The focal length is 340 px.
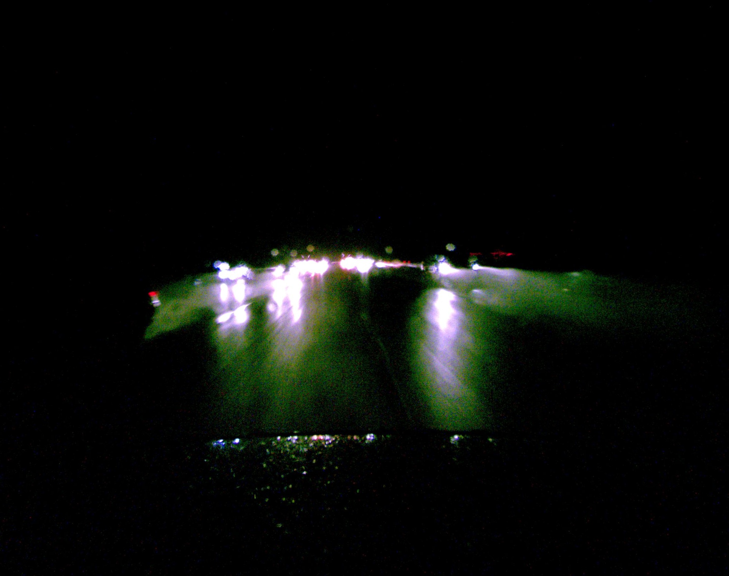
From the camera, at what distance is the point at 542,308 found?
10.8 metres

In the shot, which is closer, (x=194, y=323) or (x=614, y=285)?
(x=194, y=323)

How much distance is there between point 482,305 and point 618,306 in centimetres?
375

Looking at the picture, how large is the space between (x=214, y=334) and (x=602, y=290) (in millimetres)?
13221

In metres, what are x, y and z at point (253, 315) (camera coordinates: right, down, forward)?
(-3.53, 0.84, 10.21)

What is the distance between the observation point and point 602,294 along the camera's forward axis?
517 inches

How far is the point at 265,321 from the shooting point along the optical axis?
30.5ft

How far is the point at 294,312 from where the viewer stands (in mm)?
10616

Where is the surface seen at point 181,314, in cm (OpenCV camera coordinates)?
(-603, 87, 1043)

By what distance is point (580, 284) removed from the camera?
567 inches

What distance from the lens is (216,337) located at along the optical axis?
292 inches

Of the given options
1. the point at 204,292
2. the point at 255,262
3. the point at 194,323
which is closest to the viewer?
the point at 194,323

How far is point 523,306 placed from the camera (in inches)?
438

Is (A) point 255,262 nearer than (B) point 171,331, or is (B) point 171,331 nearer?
(B) point 171,331

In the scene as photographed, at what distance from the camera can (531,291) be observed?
49.4 ft

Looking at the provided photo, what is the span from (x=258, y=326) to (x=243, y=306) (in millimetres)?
4186

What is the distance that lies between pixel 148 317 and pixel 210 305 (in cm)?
597

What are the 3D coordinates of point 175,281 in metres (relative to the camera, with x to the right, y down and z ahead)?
(-17.95, -0.66, 29.76)

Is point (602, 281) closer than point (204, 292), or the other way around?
point (602, 281)

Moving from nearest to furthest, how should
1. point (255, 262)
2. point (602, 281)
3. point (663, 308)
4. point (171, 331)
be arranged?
point (171, 331)
point (663, 308)
point (602, 281)
point (255, 262)

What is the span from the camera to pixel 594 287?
13.7 m

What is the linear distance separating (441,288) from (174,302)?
12712 millimetres

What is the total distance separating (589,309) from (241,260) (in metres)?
60.4
